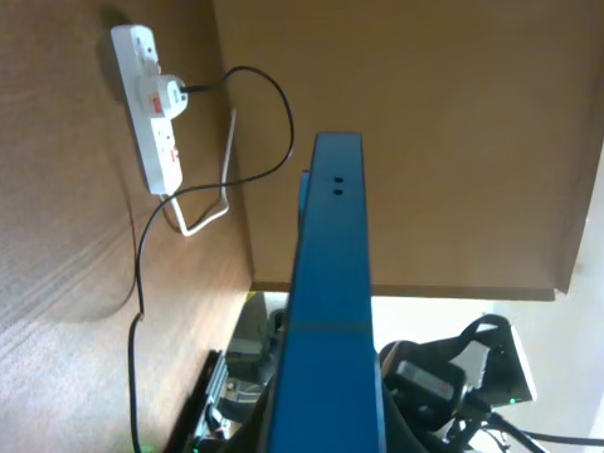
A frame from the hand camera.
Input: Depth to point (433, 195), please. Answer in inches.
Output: I'd say 35.9 inches.
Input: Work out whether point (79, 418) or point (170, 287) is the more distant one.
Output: Point (170, 287) lies farther out.
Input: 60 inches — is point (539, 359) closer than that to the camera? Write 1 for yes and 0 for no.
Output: 0
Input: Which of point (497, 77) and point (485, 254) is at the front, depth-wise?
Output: Point (497, 77) is nearer.
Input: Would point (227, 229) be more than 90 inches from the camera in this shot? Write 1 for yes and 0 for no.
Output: 0
